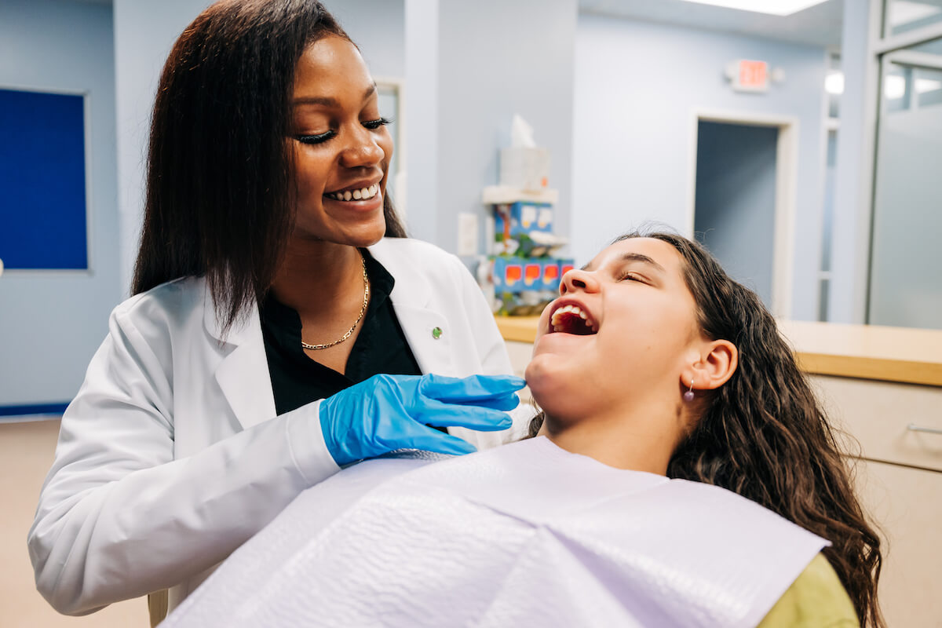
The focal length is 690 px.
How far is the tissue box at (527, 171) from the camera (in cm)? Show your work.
Endpoints: (499, 168), (549, 168)
Physical size ≈ 18.0 cm
Size in the image = 549 − 499 = 50 px
Depth = focal length × physical size / size in the image = 690 × 18.0 / 50 = 248.4 cm
